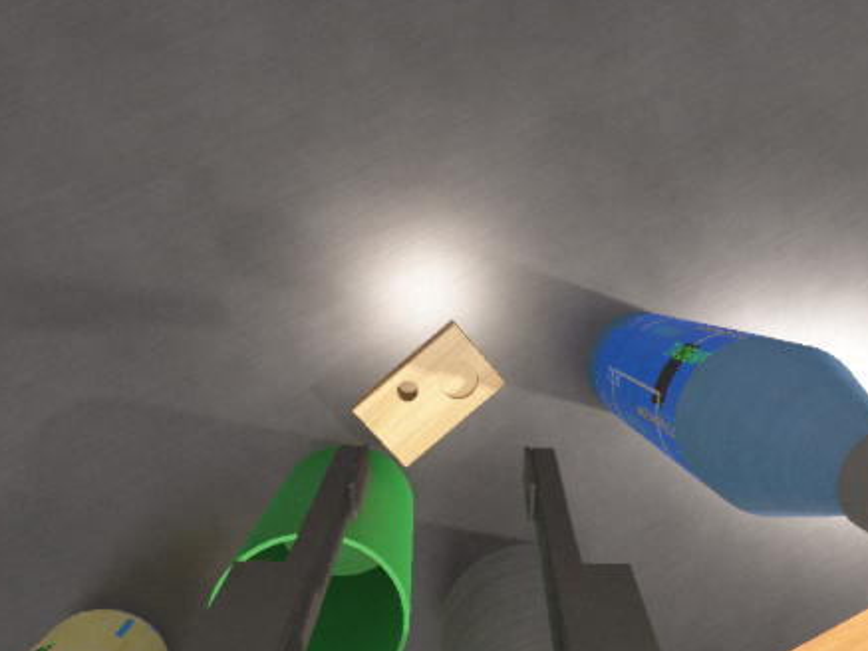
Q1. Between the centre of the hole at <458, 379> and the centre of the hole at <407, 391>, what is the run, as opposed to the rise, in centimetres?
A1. 2.6 cm

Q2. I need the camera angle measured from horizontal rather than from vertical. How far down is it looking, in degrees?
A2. 83°

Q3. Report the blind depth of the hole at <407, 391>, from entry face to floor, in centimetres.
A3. 2.0 cm

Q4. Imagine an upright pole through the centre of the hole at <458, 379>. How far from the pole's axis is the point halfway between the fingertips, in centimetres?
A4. 1.3 cm

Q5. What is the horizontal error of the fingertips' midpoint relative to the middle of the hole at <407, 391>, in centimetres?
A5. 1.6 cm

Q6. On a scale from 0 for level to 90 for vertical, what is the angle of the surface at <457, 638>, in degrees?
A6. 87°

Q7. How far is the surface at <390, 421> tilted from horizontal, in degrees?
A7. 0°

